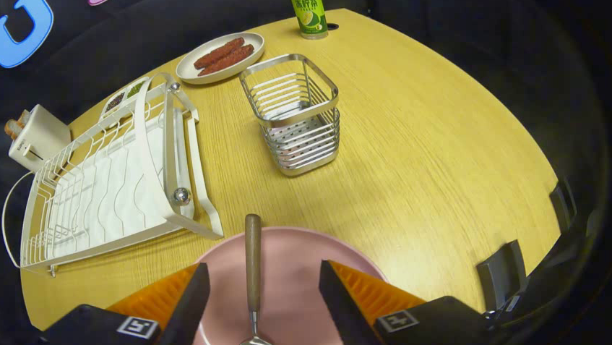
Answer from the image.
Operator: Compared with the round pink plate at column 294, row 308, is the wooden counter at column 431, row 156 closer to the camera? (yes/no)
Robot: No
Operator: Which one's nearer, the spot at pixel column 390, row 169 or the spot at pixel column 147, row 11?
Robot: The spot at pixel column 390, row 169
Operator: Looking at this photo, is the spot at pixel column 153, row 138 or the wooden-handled metal spoon at column 253, row 297 farther from where the picture was taken?
Robot: The spot at pixel column 153, row 138
Operator: Would you say the spot at pixel column 83, row 214 or the spot at pixel column 313, row 43 is farther from the camera?
Robot: The spot at pixel column 313, row 43
Operator: So how far away from us is the spot at pixel column 306, row 291 in this picture (cm)?
Robot: 19.1 centimeters
Operator: Work out how far the spot at pixel column 326, row 182 is from the camera's viewpoint. Give it in cm.
Robot: 25.0 centimeters
